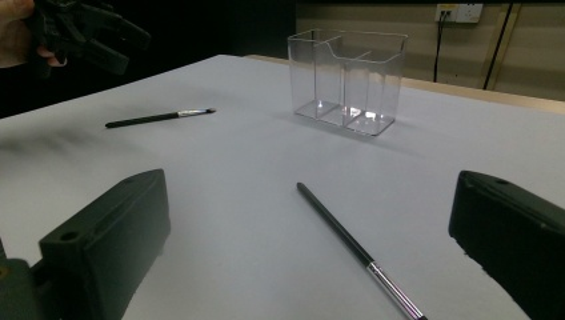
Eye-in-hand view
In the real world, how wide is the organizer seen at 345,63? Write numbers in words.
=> One hundred thirty-one millimetres.
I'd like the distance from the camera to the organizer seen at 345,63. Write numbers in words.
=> Three hundred eleven millimetres.
